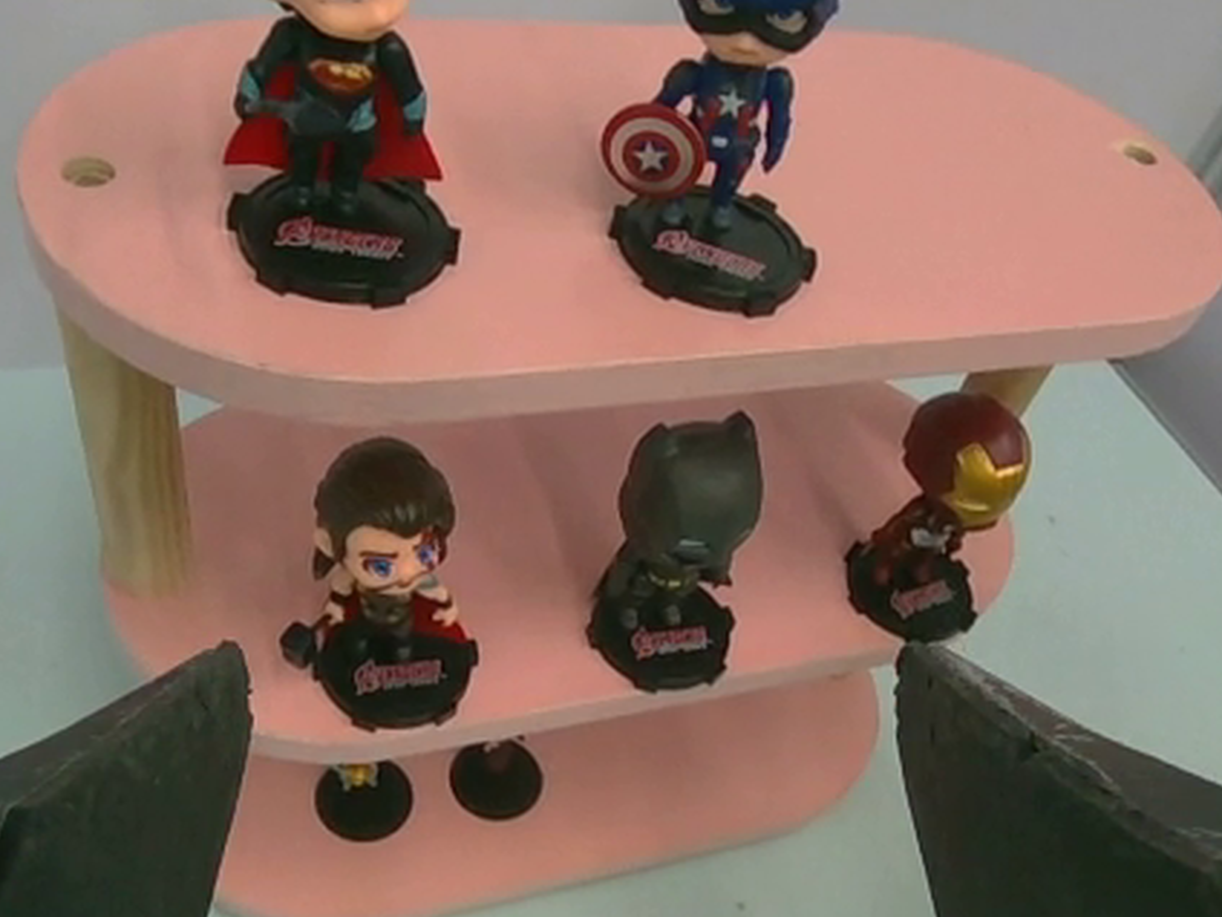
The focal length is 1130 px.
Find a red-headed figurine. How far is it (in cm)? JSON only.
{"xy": [964, 439], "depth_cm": 41.0}
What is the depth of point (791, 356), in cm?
30.1
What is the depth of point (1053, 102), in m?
0.433
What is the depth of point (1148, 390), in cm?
102.4
